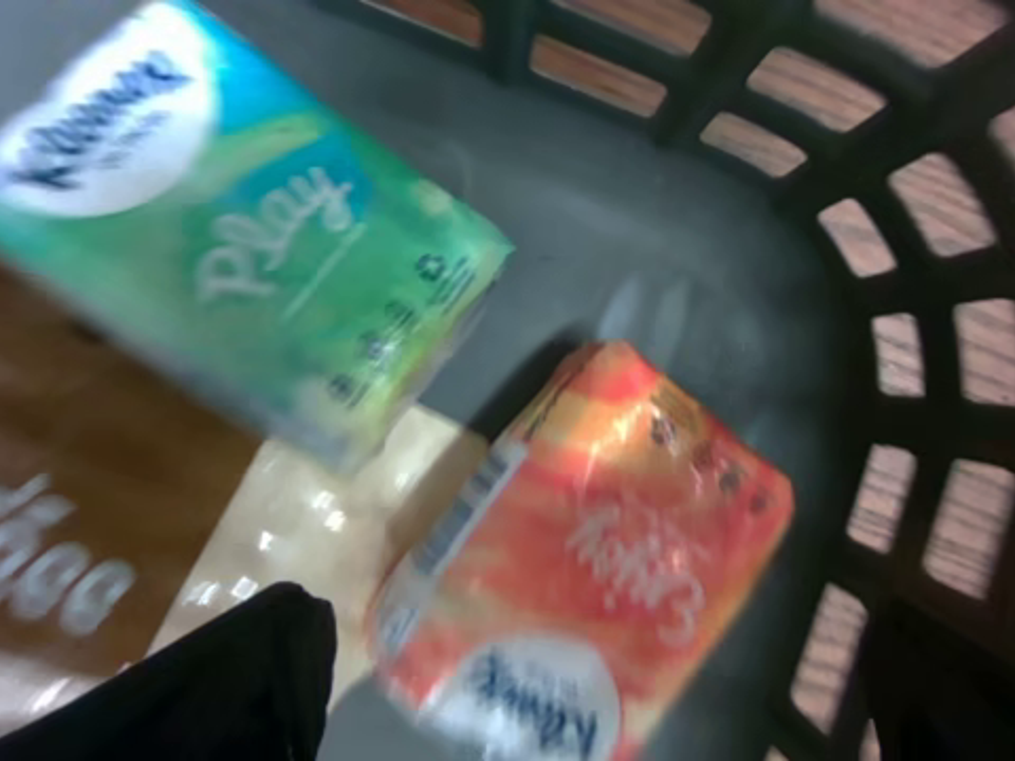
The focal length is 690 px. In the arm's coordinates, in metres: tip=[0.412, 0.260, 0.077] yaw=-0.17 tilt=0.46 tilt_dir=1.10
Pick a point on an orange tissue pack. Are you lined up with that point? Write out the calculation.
Orange tissue pack: at (588, 561)
Going straight down, the gripper lands at: (562, 566)
Offset right in the picture ≈ 0.004 m
Offset up in the picture ≈ 0.001 m
Picture right, in the arm's axes = (cos(yaw), sin(yaw)) = (cos(-0.17), sin(-0.17)) = (0.986, -0.169)
Picture up, in the arm's axes = (-sin(yaw), cos(yaw)) = (0.169, 0.986)
Move = offset right * picture right + offset up * picture up = 0.004 * (0.986, -0.169) + 0.001 * (0.169, 0.986) = (0.004, 0.000) m
Goal = tip + move = (0.412, 0.260) + (0.004, 0.000) = (0.416, 0.260) m
Length of the move = sqrt(0.004^2 + 0.000^2) = 0.004 m
Lined up (within 0.02 m)? 0.004 < 0.02, so yes
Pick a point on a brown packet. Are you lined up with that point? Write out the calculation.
Brown packet: at (17, 552)
Going straight down, the gripper lands at: (562, 566)
Offset right in the picture ≈ -0.091 m
Offset up in the picture ≈ 0.004 m
Picture right, in the arm's axes = (cos(yaw), sin(yaw)) = (cos(-0.17), sin(-0.17)) = (0.986, -0.169)
Picture up, in the arm's axes = (-sin(yaw), cos(yaw)) = (0.169, 0.986)
Move = offset right * picture right + offset up * picture up = -0.091 * (0.986, -0.169) + 0.004 * (0.169, 0.986) = (-0.089, 0.019) m
Goal = tip + move = (0.412, 0.260) + (-0.089, 0.019) = (0.323, 0.279) m
Length of the move = sqrt((-0.089)^2 + 0.019^2) = 0.091 m
Lined up (within 0.02 m)? 0.091 >= 0.02, so no
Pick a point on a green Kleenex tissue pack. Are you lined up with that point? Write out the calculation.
Green Kleenex tissue pack: at (229, 233)
Going straight down, the gripper lands at: (562, 566)
Offset right in the picture ≈ -0.057 m
Offset up in the picture ≈ 0.057 m
Picture right, in the arm's axes = (cos(yaw), sin(yaw)) = (cos(-0.17), sin(-0.17)) = (0.986, -0.169)
Picture up, in the arm's axes = (-sin(yaw), cos(yaw)) = (0.169, 0.986)
Move = offset right * picture right + offset up * picture up = -0.057 * (0.986, -0.169) + 0.057 * (0.169, 0.986) = (-0.047, 0.066) m
Goal = tip + move = (0.412, 0.260) + (-0.047, 0.066) = (0.365, 0.326) m
Length of the move = sqrt((-0.047)^2 + 0.066^2) = 0.081 m
Lined up (within 0.02 m)? 0.081 >= 0.02, so no
